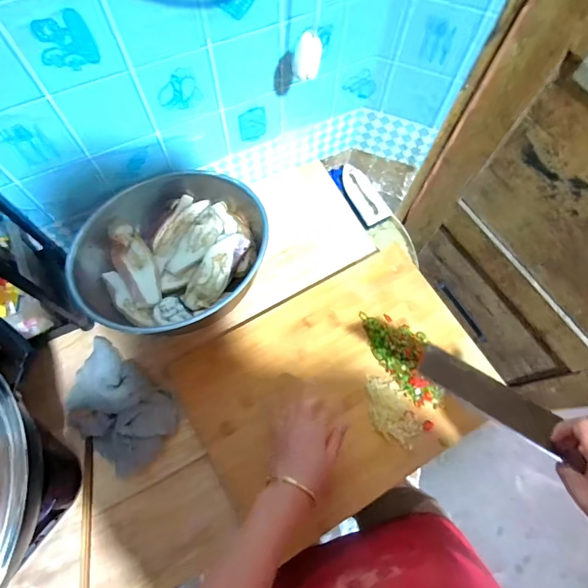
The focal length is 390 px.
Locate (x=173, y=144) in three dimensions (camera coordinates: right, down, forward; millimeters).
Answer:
(-188, -233, 608)

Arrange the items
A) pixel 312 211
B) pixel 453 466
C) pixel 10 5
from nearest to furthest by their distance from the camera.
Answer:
pixel 10 5, pixel 312 211, pixel 453 466

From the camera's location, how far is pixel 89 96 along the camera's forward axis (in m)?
0.477

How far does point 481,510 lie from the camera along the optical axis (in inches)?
49.40

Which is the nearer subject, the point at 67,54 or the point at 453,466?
the point at 67,54

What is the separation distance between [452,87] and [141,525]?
0.838 metres

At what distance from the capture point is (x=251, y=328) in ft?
2.055

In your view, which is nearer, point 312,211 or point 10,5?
point 10,5

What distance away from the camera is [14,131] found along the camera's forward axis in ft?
1.530

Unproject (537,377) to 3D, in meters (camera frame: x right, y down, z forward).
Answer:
(0.611, 0.209, 0.976)

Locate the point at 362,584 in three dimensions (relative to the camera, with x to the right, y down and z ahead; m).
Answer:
(0.083, 0.354, 0.474)

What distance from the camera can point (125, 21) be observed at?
0.420 metres

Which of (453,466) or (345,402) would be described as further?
(453,466)

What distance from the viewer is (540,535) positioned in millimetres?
1192

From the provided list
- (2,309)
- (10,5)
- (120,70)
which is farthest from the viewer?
(2,309)

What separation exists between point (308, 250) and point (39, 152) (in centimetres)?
44.1

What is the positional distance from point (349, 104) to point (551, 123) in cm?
34.0

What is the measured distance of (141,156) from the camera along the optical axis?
594 mm

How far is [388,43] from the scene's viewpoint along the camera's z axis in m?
0.616

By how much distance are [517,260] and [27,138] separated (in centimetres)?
90.2

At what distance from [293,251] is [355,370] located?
0.829 feet

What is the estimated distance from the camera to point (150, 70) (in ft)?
1.583

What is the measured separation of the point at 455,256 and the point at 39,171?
0.933m
